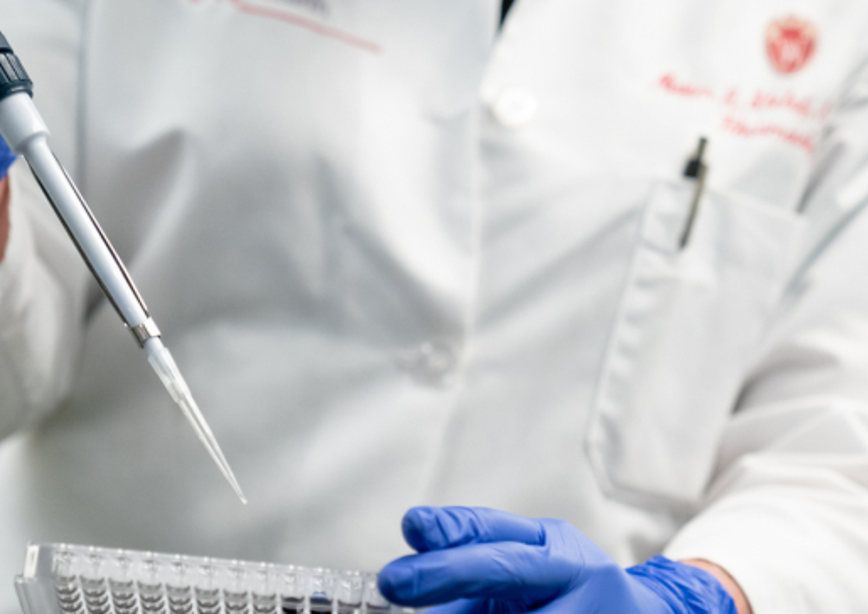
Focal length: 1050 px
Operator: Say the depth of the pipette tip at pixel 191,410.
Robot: Approximately 32.4 cm.
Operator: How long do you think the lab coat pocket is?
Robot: It measures roughly 14.1 cm.
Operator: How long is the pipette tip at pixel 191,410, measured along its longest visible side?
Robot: 5.5 cm end to end.
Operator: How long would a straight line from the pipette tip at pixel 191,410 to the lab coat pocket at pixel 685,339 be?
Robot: roughly 23.7 cm
